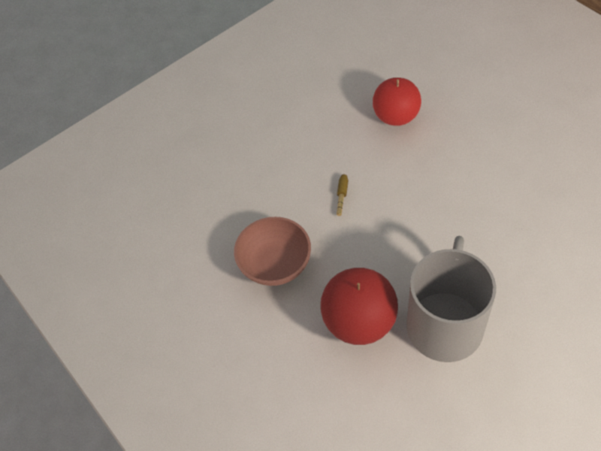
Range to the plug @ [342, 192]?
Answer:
Around 902 mm
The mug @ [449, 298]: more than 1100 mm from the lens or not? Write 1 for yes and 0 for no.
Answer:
0
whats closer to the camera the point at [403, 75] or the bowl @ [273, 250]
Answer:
The bowl @ [273, 250]
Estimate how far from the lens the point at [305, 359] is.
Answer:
Around 799 mm
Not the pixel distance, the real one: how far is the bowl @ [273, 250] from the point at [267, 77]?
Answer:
Around 283 mm
